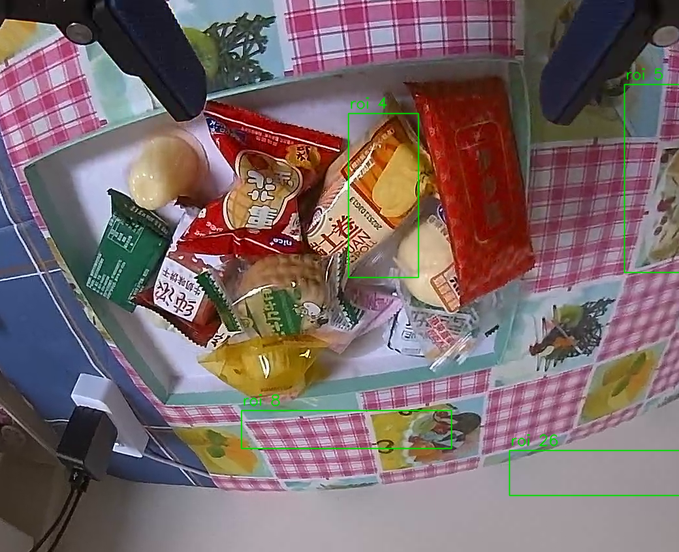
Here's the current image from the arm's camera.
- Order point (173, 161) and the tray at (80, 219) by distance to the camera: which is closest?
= point (173, 161)
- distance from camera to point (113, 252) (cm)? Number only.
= 22
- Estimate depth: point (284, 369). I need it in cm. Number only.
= 24
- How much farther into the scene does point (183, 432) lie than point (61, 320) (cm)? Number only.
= 10
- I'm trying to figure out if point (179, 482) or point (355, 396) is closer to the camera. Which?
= point (355, 396)
